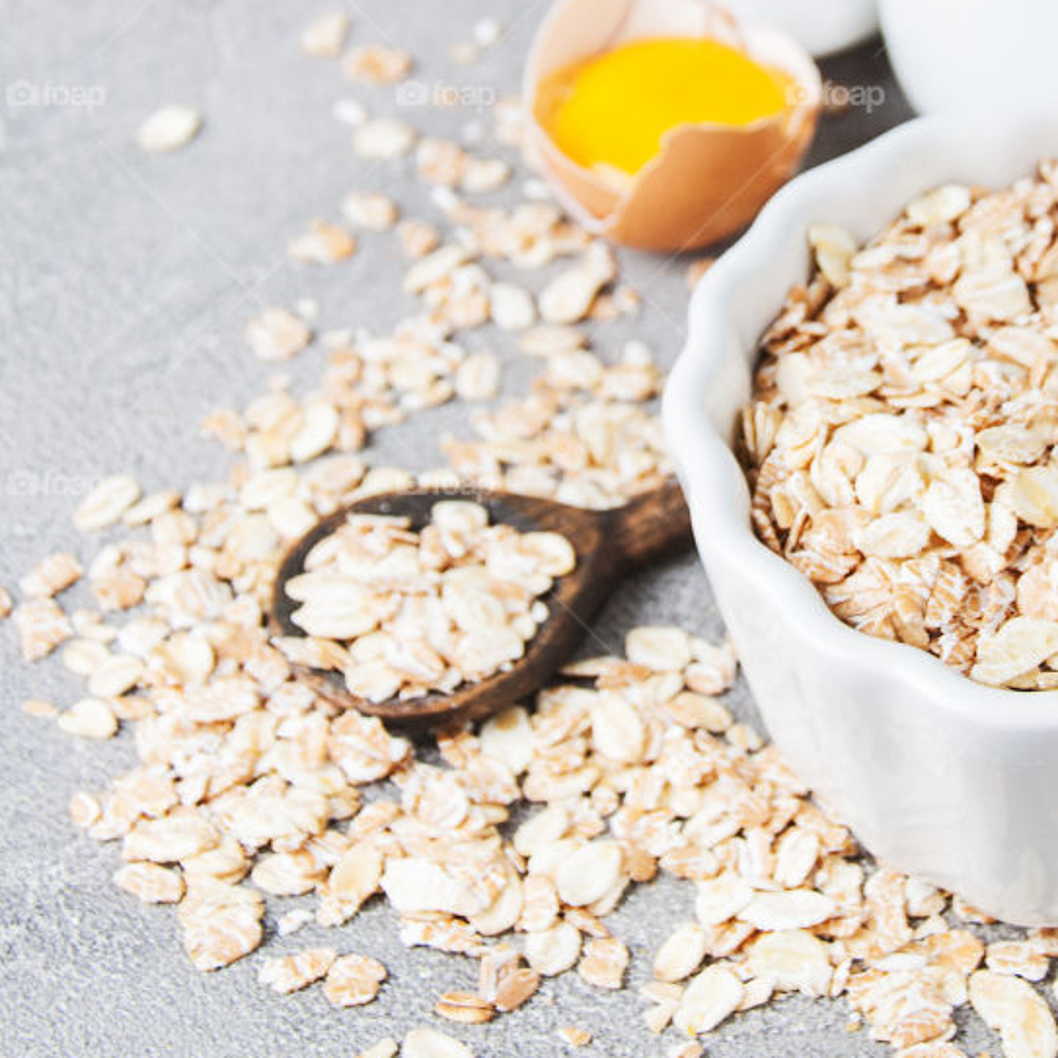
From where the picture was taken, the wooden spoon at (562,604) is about 53.0 centimeters away.
